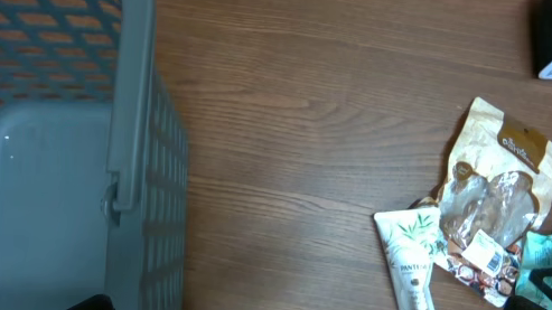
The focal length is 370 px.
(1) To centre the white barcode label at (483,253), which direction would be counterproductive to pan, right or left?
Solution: left
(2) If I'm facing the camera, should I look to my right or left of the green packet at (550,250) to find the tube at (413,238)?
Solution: right
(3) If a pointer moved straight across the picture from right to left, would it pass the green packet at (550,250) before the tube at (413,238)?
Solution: yes
